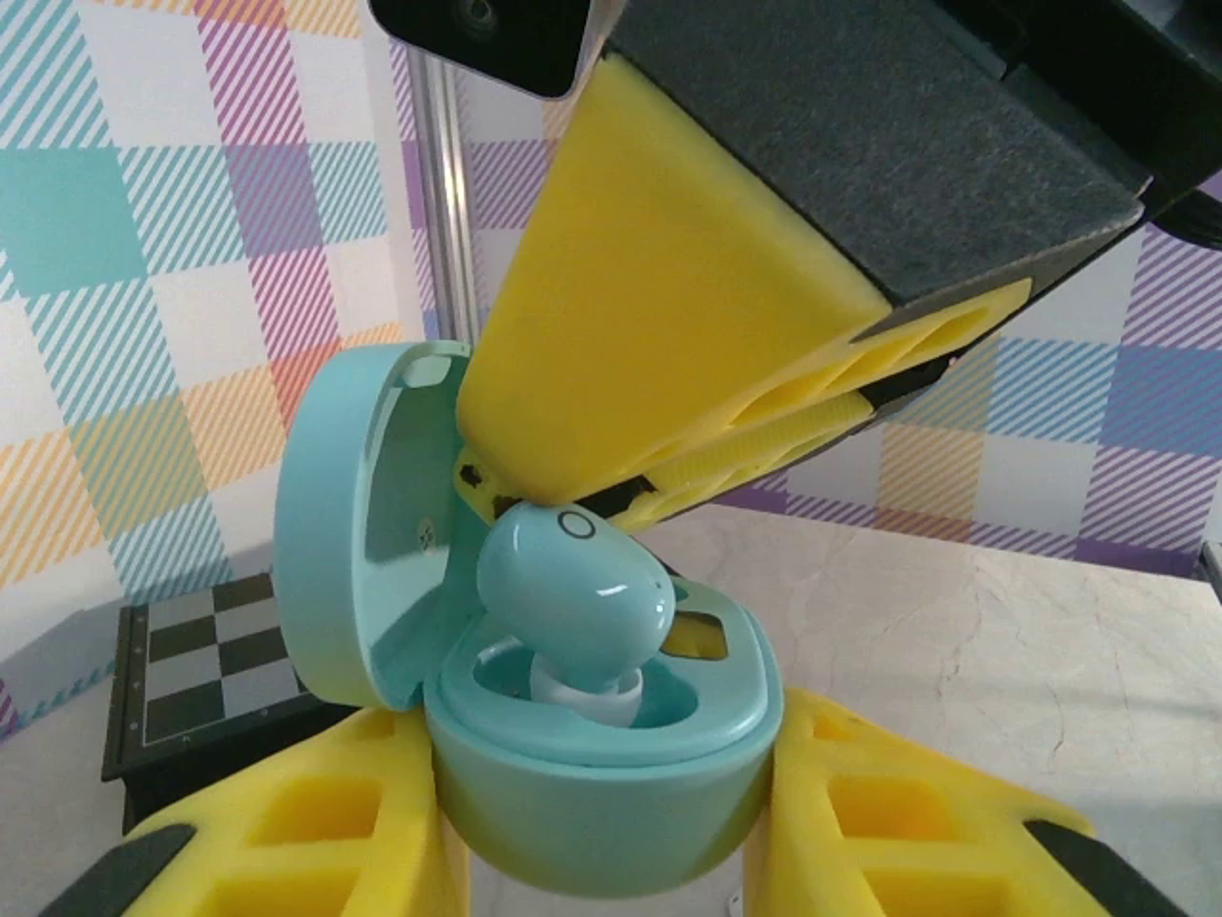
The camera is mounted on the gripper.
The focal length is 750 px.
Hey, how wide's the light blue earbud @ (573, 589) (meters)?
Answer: 0.020m
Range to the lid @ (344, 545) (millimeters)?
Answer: 70mm
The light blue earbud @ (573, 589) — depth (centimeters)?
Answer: 7.2cm
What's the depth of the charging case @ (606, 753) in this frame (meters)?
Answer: 0.068m
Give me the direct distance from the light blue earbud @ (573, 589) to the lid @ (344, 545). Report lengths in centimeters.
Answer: 2.2cm
